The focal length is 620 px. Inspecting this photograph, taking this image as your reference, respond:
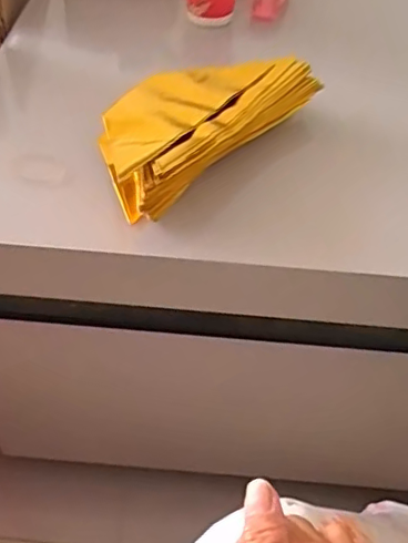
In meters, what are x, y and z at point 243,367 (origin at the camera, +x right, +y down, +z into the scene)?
(0.036, 0.087, 0.563)

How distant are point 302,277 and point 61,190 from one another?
211mm

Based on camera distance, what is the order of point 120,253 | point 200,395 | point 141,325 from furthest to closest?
point 200,395 → point 141,325 → point 120,253

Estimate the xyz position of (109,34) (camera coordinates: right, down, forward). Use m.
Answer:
(-0.130, -0.325, 0.866)

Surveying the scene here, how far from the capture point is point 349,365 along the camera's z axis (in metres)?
0.547

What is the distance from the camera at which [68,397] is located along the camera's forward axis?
0.583 m

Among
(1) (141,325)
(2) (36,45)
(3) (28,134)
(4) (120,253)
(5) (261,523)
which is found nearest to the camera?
(5) (261,523)

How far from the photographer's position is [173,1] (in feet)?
2.780

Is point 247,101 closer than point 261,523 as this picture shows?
No

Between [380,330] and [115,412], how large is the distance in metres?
0.264

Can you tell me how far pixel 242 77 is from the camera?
566 millimetres

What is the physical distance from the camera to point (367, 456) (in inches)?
26.06

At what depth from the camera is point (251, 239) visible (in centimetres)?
59.3

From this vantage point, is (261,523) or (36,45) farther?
(36,45)

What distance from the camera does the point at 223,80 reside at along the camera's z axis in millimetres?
555

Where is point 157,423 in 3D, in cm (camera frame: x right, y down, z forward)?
(-4.6, 15.2, 61.4)

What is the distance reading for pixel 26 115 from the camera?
77.1cm

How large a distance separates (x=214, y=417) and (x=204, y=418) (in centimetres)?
1.0

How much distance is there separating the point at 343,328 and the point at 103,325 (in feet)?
0.659

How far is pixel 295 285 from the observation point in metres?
0.484

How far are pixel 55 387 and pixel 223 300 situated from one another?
0.621 ft

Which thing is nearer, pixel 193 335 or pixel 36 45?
pixel 193 335

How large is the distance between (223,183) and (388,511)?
12.89 inches
